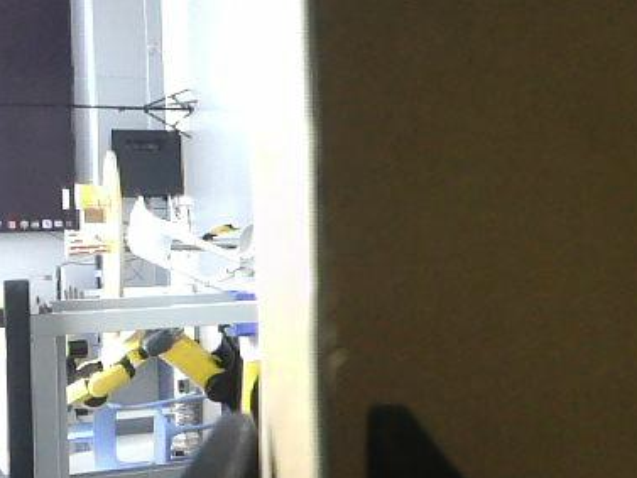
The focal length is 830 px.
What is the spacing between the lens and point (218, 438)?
0.347 ft

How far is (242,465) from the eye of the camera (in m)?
0.10

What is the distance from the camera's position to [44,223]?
4674 millimetres

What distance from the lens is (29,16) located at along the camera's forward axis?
464.9cm

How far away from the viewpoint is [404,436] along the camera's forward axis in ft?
0.34

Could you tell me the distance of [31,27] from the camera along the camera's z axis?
4.65 m

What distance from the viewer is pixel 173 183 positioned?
4578mm

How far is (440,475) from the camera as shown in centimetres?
9.4

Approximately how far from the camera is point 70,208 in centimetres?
468.6
